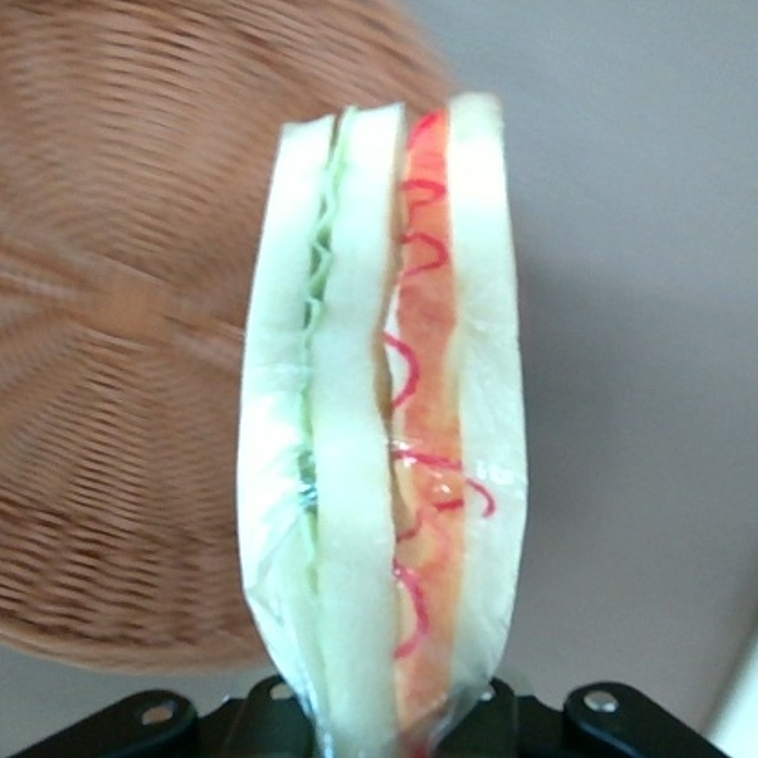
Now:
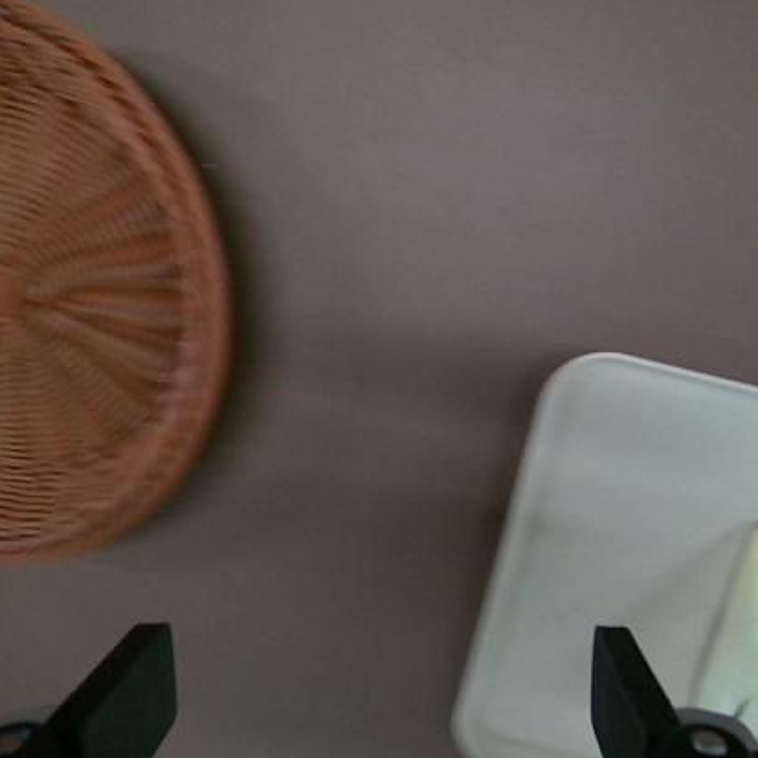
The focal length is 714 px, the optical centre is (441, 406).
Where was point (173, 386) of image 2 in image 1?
hidden
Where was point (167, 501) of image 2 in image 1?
hidden
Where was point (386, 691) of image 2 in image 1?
out of view
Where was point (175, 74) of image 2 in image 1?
[419, 14]
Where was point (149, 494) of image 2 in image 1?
hidden
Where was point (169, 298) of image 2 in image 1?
hidden
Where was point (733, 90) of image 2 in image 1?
out of view
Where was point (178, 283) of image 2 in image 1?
hidden
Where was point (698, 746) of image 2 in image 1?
on the gripper
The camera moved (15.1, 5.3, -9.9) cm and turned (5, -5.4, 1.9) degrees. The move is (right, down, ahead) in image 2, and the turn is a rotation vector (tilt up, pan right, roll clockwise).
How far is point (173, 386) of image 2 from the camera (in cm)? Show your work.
Same point in image 1: hidden, so can't triangulate
Depth: about 38.9 cm
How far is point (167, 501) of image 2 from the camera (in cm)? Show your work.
Same point in image 1: hidden, so can't triangulate
Depth: about 42.4 cm
